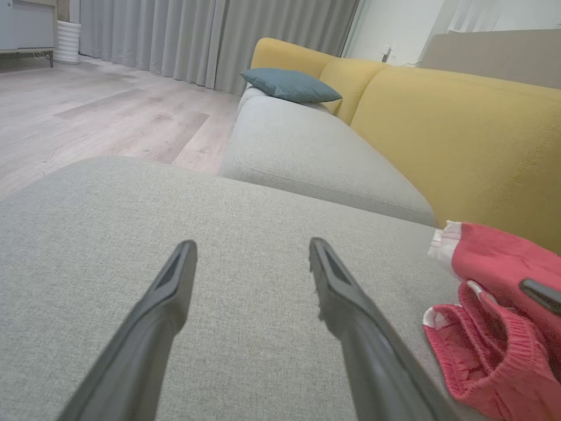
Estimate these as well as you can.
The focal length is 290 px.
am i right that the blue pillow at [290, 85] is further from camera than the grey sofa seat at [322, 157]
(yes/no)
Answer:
yes
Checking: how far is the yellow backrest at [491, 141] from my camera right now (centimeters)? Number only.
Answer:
71.7
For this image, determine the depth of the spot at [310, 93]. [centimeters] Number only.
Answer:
170.2
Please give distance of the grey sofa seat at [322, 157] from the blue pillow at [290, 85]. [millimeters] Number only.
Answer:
1068
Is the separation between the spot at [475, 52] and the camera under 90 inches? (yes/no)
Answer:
yes
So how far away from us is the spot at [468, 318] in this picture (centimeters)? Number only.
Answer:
24.2
